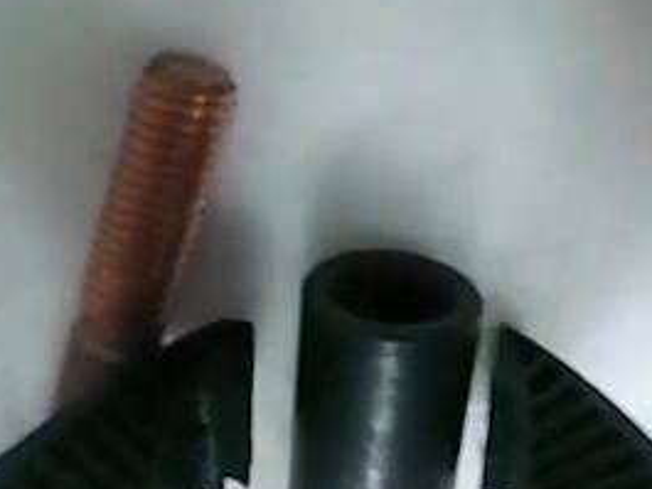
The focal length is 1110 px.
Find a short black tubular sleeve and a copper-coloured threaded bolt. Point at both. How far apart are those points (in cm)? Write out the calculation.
Short black tubular sleeve: at (380, 441), depth: about 12.0 cm
Copper-coloured threaded bolt: at (156, 192), depth: about 11.3 cm
Difference in the image plane: about 3.5 cm
Depth difference = 12.0 - 11.3 = 0.7 cm
Distance = sqrt(difference in the image plane^2 + depth difference^2) = sqrt(3.5^2 + 0.7^2) = 3.6 cm
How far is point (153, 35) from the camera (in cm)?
11.3
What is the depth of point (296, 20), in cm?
11.3
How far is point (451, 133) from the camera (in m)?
0.118
